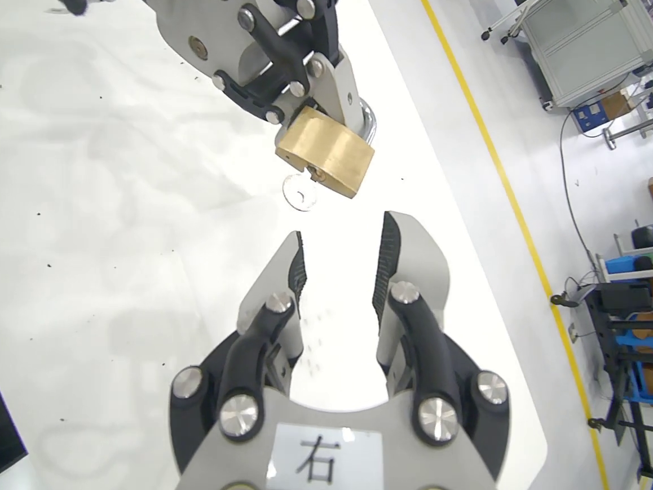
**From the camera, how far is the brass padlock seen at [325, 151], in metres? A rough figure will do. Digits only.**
0.13

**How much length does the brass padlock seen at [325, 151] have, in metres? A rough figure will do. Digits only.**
0.05

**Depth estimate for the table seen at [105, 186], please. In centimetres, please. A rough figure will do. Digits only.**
25

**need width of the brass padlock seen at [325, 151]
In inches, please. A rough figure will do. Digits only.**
1

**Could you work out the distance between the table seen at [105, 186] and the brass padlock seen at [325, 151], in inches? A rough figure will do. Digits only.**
10

